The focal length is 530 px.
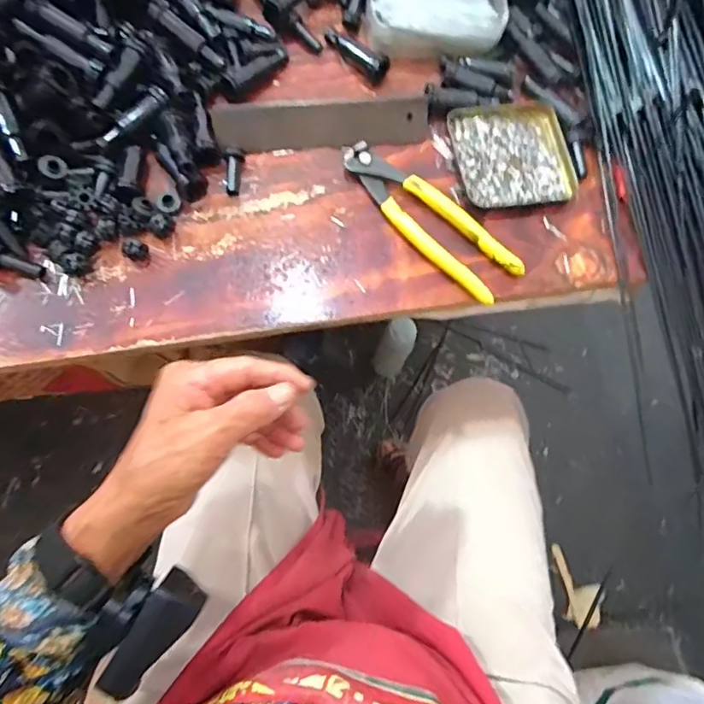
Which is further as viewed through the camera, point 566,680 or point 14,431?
point 14,431

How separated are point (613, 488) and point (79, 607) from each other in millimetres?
1049

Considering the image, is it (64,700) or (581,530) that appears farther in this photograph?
(581,530)

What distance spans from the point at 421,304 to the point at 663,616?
96.5 cm

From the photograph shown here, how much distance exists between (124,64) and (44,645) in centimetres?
40.7

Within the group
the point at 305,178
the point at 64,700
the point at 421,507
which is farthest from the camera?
the point at 421,507

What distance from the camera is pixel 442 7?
483 mm

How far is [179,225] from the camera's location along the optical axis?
1.371 ft

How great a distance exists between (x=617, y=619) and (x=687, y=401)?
1.561 feet

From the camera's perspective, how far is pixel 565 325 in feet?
3.892

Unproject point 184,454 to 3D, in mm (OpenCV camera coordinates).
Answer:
(-94, 58, 300)

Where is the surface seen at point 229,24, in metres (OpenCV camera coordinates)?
(-0.107, -0.286, 0.463)

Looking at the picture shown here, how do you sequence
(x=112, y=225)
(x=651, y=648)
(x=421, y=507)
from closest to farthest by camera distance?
(x=112, y=225), (x=421, y=507), (x=651, y=648)

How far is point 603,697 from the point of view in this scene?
2.496 feet

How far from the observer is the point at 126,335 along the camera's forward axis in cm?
38.8

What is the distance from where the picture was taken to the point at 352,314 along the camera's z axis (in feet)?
1.346

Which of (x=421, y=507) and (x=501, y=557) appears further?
(x=421, y=507)

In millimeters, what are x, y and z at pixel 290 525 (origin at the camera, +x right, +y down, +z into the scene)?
(-58, 165, 503)

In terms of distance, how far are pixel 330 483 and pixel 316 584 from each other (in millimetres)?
586

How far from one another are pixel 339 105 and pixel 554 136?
7.42 inches

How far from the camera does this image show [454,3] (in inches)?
19.05

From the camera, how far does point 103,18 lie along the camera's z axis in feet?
1.456

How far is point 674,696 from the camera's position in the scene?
70.9 cm
